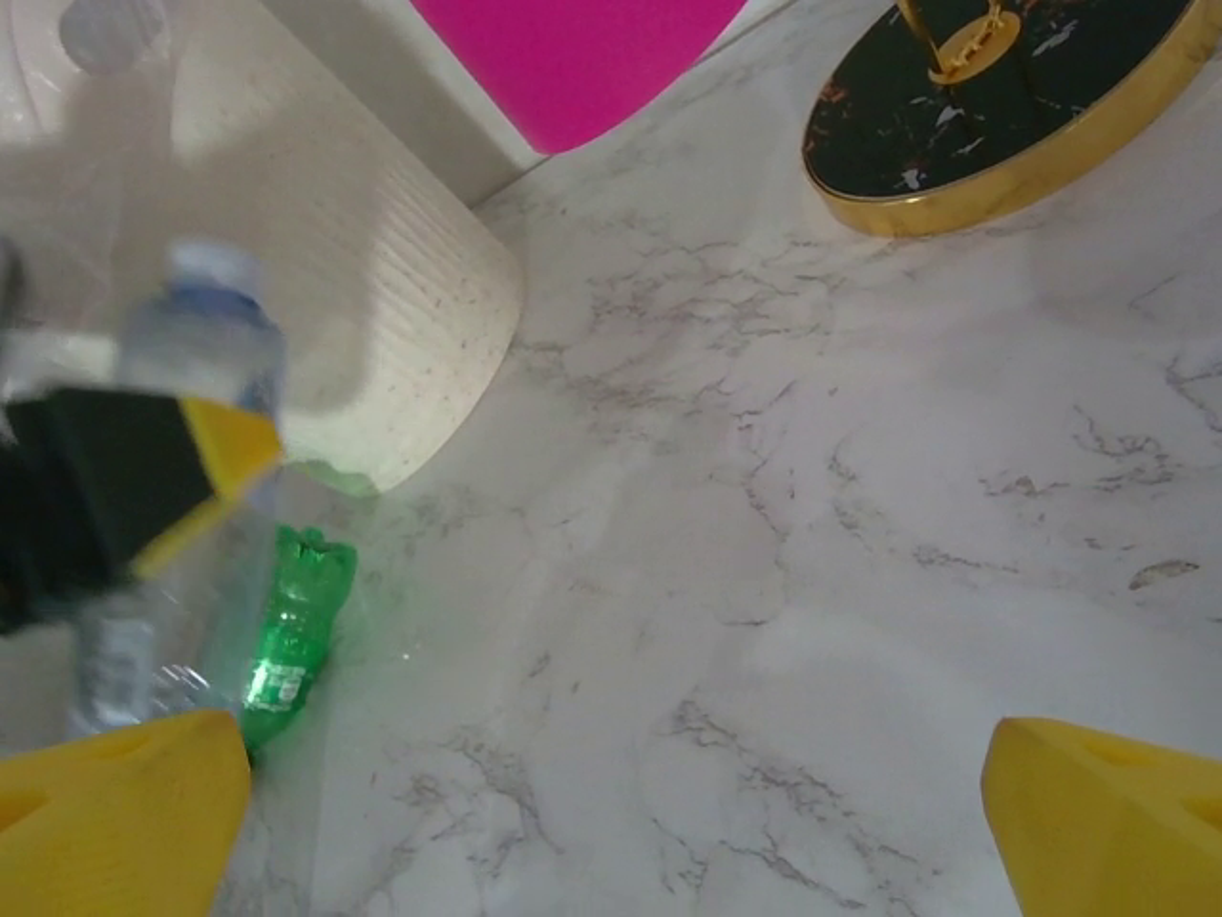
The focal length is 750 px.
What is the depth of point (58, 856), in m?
0.065
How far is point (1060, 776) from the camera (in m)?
0.078
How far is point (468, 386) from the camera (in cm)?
48.3
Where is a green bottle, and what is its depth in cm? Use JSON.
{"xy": [291, 642], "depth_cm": 42.5}
